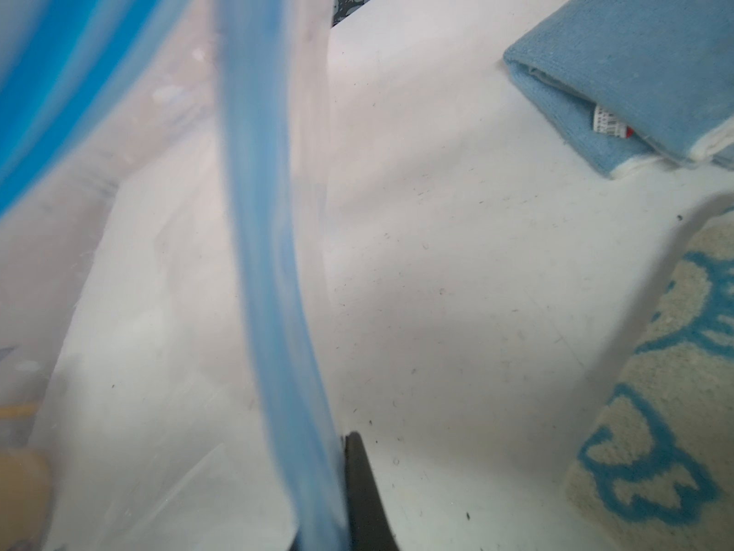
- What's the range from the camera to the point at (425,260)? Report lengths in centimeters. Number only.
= 21.7
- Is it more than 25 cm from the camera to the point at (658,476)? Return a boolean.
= False
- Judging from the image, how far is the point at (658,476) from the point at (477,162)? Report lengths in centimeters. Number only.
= 17.8
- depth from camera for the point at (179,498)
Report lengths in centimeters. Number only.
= 24.5
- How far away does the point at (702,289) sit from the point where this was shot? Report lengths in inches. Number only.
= 5.3
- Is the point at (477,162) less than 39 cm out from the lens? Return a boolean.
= True
